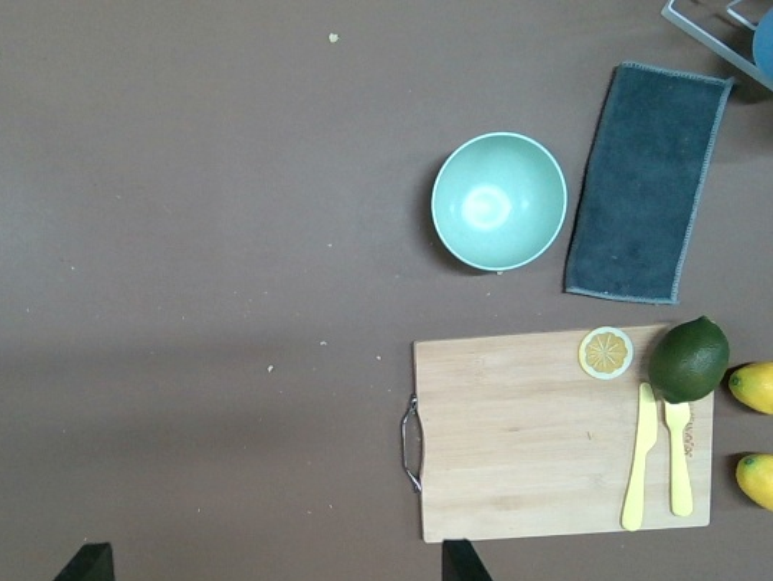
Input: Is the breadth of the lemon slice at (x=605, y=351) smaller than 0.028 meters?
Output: no
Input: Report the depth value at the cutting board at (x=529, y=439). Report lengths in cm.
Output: 62.1 centimeters
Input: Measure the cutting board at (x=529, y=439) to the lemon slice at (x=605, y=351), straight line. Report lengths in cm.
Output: 12.6 centimeters
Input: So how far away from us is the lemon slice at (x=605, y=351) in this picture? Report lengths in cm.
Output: 60.3 centimeters
